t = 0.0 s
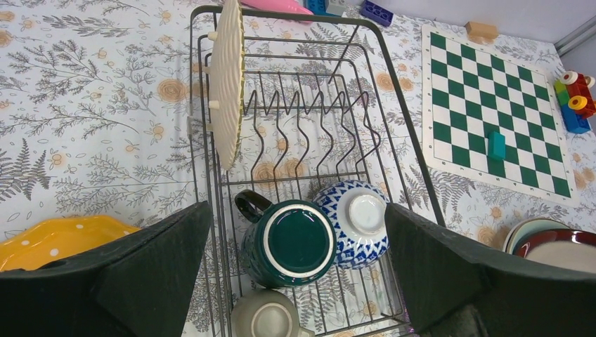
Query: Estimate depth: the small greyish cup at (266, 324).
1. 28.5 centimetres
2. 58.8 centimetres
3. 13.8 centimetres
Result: 1. 28.5 centimetres
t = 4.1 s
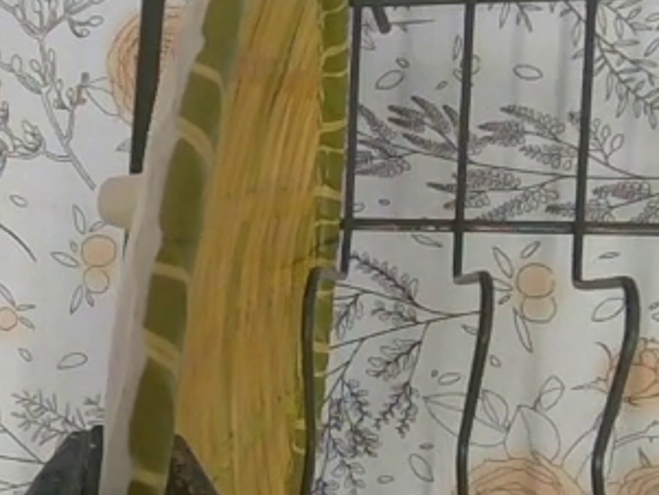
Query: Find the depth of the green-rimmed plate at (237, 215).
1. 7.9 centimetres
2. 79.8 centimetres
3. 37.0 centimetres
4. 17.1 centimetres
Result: 4. 17.1 centimetres
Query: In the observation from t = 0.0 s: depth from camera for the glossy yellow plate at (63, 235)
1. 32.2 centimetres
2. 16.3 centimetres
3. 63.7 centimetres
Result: 1. 32.2 centimetres
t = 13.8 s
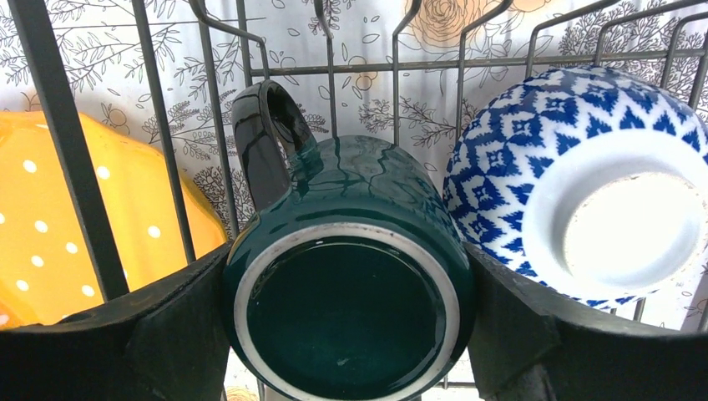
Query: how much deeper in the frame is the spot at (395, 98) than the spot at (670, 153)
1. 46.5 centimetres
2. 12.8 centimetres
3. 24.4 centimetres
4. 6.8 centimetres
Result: 4. 6.8 centimetres
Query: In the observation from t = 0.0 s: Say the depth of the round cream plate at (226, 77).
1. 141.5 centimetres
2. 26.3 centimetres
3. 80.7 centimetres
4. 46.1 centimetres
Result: 2. 26.3 centimetres
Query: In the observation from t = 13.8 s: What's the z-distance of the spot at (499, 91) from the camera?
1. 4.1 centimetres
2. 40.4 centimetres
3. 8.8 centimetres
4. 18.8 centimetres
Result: 4. 18.8 centimetres
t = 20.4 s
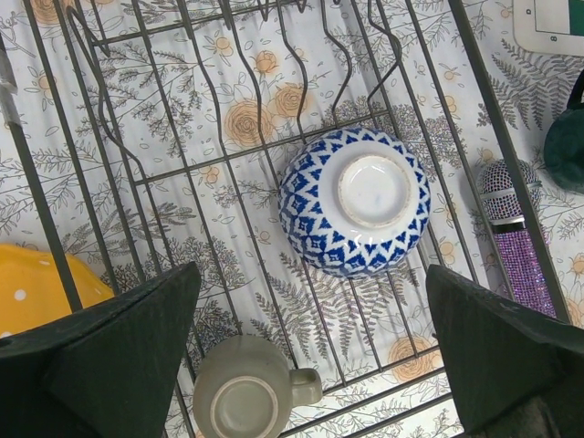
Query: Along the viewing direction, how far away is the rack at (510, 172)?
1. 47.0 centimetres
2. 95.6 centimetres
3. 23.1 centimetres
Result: 3. 23.1 centimetres
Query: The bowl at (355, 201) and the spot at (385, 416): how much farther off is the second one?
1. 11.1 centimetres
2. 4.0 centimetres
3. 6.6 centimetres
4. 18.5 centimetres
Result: 3. 6.6 centimetres
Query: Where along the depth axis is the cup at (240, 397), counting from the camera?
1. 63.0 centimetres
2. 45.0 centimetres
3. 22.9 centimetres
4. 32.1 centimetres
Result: 3. 22.9 centimetres
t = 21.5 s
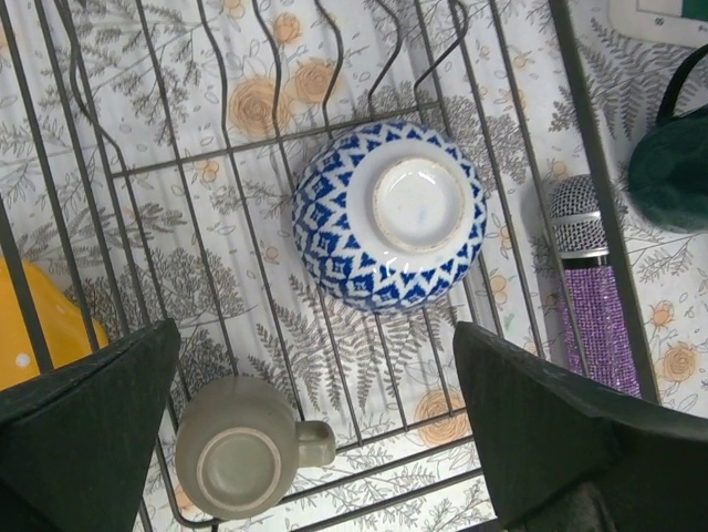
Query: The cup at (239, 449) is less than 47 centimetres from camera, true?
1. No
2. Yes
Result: 2. Yes
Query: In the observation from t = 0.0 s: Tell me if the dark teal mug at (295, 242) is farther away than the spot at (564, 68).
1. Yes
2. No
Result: 2. No
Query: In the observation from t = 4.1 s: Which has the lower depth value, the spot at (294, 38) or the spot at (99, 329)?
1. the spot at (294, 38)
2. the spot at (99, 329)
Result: 1. the spot at (294, 38)
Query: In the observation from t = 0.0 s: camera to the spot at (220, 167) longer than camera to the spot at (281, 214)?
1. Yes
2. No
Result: 1. Yes
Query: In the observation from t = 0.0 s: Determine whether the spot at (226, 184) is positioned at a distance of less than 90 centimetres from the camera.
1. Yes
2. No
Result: 1. Yes
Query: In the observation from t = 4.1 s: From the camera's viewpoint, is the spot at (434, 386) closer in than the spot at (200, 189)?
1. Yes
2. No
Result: 2. No
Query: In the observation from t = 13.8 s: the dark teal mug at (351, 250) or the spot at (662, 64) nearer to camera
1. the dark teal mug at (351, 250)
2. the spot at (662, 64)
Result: 1. the dark teal mug at (351, 250)
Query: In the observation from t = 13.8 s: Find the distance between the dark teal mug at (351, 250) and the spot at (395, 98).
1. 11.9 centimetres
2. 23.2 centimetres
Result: 1. 11.9 centimetres
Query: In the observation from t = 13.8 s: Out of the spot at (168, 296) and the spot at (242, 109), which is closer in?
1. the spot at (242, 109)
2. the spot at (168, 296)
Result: 2. the spot at (168, 296)
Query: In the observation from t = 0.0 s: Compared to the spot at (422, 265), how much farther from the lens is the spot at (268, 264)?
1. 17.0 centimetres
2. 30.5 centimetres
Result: 1. 17.0 centimetres
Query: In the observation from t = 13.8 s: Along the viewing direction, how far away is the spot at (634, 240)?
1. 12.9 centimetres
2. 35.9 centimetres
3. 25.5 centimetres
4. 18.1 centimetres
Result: 1. 12.9 centimetres
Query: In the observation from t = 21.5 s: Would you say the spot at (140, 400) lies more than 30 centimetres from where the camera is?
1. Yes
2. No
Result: 2. No
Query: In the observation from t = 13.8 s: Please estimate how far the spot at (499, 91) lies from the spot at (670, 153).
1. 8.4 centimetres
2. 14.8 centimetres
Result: 1. 8.4 centimetres
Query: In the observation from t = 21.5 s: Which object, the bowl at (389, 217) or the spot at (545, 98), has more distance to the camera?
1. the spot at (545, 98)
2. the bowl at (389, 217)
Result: 1. the spot at (545, 98)
